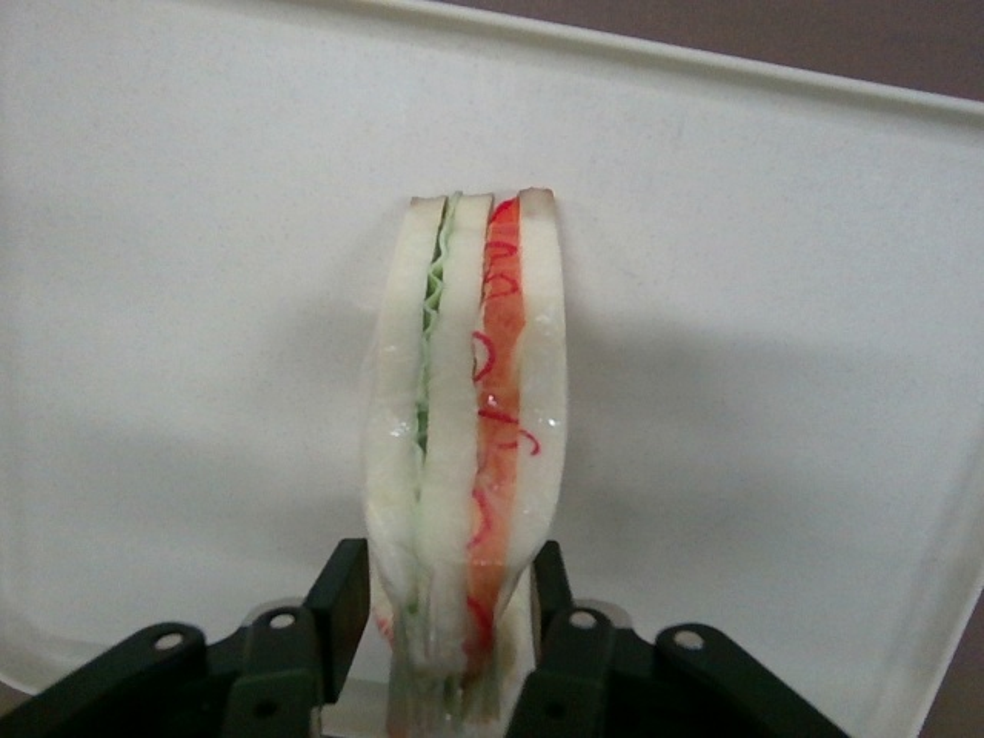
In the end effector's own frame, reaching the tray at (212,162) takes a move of 7.9 centimeters to the left, 11.6 centimeters up and 4.9 centimeters forward.
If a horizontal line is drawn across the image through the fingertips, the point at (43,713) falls below it.
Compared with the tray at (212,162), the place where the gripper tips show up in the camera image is lower.
